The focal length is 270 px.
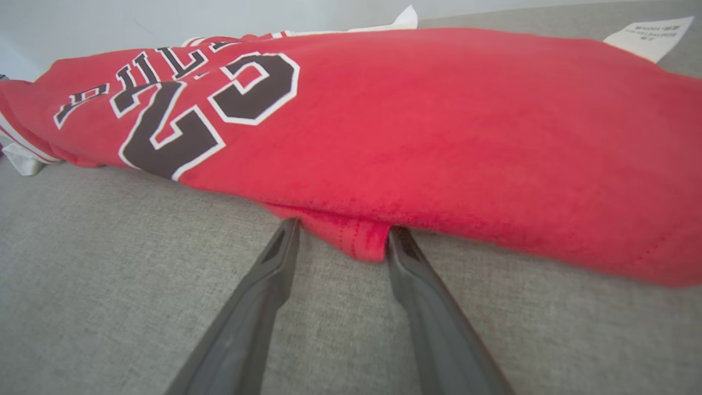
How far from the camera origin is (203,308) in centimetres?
10.4

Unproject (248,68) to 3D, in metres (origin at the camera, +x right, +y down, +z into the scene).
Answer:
(-0.053, -0.076, 0.135)

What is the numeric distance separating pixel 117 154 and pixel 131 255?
0.053 metres

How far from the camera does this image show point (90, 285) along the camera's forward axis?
0.424 feet

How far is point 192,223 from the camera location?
0.133 m

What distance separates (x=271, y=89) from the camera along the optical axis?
12.7 cm

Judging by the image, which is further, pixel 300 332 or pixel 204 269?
pixel 204 269

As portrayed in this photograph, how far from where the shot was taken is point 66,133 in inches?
6.01

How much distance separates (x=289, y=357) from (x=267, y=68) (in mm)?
130

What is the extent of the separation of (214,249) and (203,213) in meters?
0.026

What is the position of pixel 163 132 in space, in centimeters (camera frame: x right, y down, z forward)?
(-9.2, -4.2, 13.0)

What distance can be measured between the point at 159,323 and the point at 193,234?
41 millimetres

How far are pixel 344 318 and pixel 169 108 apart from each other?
0.136m

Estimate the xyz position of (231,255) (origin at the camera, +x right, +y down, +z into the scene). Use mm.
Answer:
(-51, 16, 114)

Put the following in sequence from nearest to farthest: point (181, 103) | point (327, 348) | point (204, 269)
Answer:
point (327, 348) < point (204, 269) < point (181, 103)

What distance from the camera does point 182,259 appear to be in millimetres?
121

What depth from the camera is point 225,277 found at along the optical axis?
0.357 feet

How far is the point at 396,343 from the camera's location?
0.264 feet

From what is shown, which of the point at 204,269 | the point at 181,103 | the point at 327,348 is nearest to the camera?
the point at 327,348

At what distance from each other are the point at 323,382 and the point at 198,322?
0.055m

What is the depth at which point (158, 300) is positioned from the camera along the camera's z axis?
113 millimetres

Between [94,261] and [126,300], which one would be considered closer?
[126,300]

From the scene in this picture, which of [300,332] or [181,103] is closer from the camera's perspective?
[300,332]
